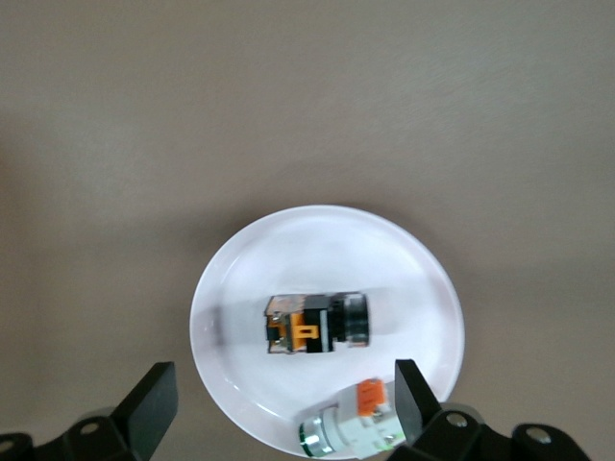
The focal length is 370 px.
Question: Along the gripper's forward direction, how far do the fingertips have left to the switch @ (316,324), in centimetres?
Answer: 6.6 cm

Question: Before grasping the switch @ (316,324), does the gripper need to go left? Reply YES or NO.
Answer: NO

